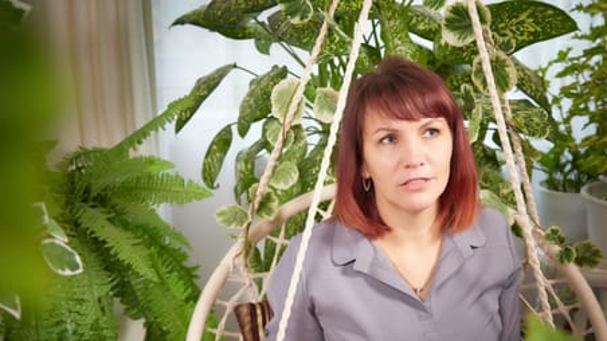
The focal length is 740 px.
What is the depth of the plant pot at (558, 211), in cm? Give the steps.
Opposite edges: (568, 192), (568, 243)
Actual size ~ 16.9 cm
Size in the image = 243 - 192 = 51 px
Distance = focal length * actual size / size in the image = 740 * 16.9 / 51 = 245.2 cm
